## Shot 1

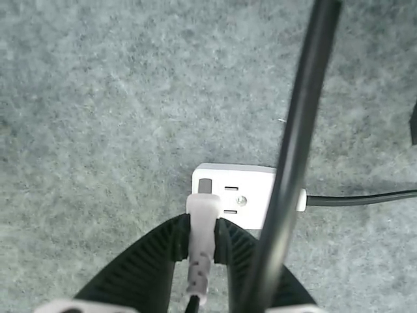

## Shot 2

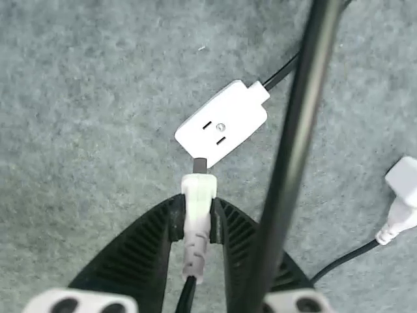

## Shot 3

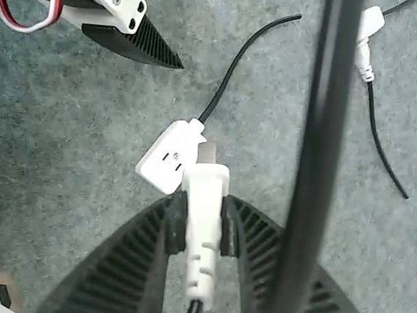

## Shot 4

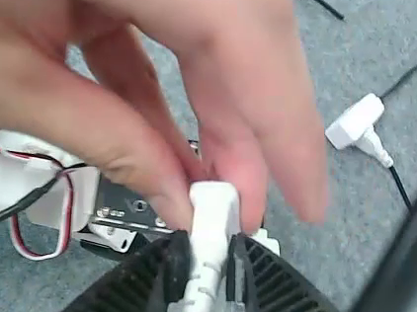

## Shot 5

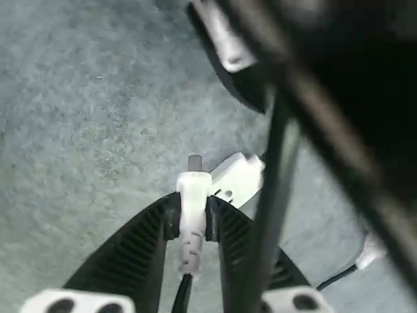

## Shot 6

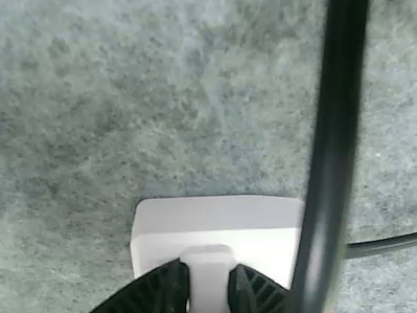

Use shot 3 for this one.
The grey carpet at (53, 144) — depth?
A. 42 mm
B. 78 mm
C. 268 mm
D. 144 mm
C

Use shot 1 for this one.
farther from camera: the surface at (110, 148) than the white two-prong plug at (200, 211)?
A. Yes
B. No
A

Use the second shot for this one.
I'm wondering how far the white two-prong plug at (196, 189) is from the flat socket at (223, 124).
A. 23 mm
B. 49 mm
B

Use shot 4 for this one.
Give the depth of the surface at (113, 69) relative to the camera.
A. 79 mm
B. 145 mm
B

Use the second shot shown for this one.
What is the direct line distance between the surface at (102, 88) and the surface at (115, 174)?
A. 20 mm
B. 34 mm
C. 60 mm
C

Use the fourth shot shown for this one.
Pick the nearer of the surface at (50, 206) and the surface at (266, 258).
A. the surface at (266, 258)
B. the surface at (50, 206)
A

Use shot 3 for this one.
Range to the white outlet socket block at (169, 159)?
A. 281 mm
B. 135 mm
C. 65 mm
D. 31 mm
A

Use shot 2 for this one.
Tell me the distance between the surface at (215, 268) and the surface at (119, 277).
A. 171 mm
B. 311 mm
A

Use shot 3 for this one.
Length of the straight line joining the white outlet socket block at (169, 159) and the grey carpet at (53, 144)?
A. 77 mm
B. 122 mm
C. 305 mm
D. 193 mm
A

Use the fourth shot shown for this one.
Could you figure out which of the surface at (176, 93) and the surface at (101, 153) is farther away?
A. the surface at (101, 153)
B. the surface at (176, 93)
B

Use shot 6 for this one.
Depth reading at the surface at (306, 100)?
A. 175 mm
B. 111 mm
B

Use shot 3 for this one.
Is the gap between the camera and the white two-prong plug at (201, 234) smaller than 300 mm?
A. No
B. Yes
B

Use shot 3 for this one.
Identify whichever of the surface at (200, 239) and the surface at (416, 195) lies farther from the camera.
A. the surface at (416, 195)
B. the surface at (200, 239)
A

